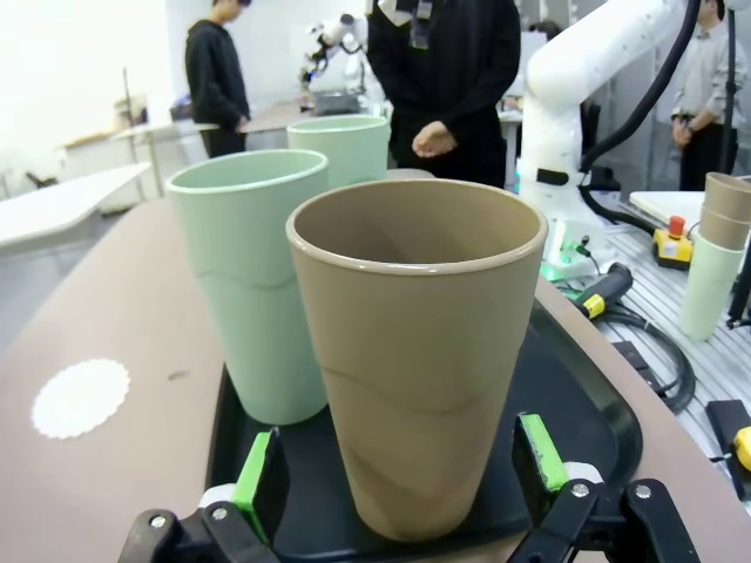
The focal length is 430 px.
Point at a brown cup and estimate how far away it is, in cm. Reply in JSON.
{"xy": [417, 351], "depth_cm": 11.6}
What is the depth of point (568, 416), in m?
0.256
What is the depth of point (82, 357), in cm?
33.5
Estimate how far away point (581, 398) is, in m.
0.270
